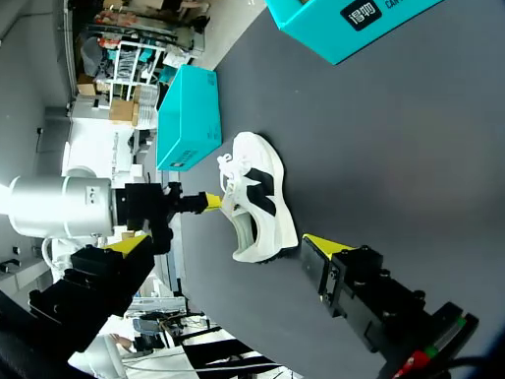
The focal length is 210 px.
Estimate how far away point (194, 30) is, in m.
3.032
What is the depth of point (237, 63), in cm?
60.7
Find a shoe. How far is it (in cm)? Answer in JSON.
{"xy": [254, 196], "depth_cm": 37.8}
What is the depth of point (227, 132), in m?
0.633
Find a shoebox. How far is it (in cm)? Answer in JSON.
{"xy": [359, 19], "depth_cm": 19.7}
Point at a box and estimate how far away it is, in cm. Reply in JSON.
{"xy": [86, 87], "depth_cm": 376.2}
